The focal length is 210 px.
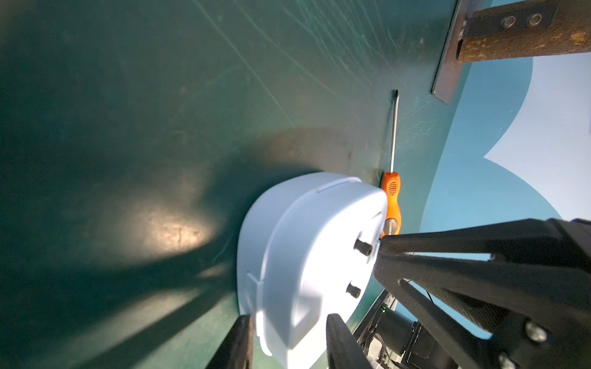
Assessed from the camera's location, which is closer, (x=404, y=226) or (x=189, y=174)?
(x=189, y=174)

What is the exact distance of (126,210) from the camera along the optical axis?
0.203 ft

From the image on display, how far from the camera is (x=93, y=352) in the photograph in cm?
6.7

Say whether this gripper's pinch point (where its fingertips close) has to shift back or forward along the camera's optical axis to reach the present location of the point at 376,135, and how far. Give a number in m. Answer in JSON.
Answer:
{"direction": "forward", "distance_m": 0.081}

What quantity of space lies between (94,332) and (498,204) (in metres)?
0.660

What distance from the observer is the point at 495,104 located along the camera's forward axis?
0.420 m

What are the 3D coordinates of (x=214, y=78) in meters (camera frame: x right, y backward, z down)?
(-0.026, -0.068, -0.037)

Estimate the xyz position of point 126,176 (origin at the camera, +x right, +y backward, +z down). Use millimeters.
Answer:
(-48, -59, -6)

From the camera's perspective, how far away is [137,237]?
6.6 centimetres

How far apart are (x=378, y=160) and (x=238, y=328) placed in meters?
0.175

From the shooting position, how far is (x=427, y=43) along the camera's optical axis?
0.195 metres

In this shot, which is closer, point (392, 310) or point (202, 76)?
point (202, 76)

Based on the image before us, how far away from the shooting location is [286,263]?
0.259ft

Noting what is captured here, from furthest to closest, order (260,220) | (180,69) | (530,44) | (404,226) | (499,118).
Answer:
(499,118) → (404,226) → (530,44) → (260,220) → (180,69)

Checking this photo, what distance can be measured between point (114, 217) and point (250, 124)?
2.11 inches

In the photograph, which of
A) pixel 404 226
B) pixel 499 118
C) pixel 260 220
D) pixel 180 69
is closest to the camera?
pixel 180 69

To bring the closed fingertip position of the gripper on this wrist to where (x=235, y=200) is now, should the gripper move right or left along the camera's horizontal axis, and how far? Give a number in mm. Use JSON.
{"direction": "left", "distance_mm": 25}

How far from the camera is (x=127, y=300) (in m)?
0.070

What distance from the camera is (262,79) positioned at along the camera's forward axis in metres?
0.081

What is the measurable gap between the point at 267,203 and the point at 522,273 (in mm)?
109

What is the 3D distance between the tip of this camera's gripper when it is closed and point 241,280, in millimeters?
28

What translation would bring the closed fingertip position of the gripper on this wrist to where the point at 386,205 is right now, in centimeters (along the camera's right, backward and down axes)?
(5.6, -2.8, -4.7)

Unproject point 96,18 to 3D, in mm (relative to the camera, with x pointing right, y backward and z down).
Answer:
(-44, -47, -38)

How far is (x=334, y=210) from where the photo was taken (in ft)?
0.271

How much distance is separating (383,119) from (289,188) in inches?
5.03

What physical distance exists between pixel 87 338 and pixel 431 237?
0.512 feet
